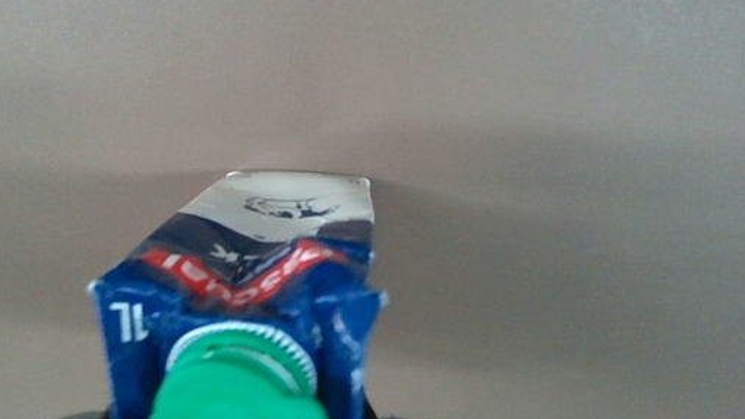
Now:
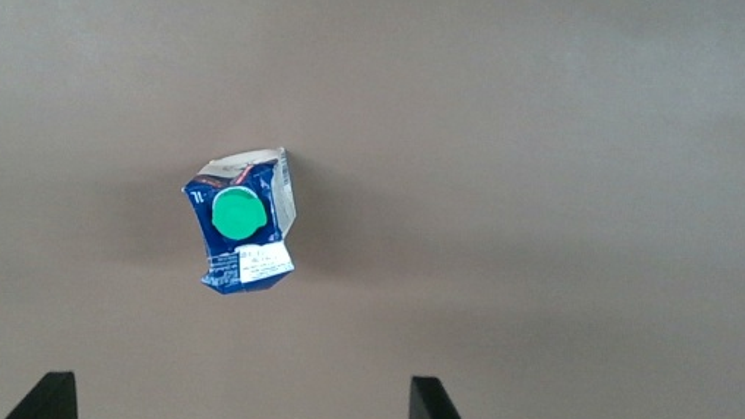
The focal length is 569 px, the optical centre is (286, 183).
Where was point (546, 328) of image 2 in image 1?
out of view
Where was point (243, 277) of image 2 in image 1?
out of view
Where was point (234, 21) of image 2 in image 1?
out of view
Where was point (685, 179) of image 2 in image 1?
out of view
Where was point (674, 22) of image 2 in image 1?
out of view
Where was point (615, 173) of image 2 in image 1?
out of view
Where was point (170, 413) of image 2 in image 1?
out of view
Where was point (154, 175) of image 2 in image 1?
[111, 202]
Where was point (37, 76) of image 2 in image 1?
out of view
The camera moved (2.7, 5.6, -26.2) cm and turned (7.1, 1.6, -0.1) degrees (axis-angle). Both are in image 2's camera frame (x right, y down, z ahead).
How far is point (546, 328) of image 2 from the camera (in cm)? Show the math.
In image 1: out of view, so can't triangulate
Estimated depth ≈ 57.2 cm
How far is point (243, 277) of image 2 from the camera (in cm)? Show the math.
In image 1: out of view, so can't triangulate
Estimated depth ≈ 38.0 cm
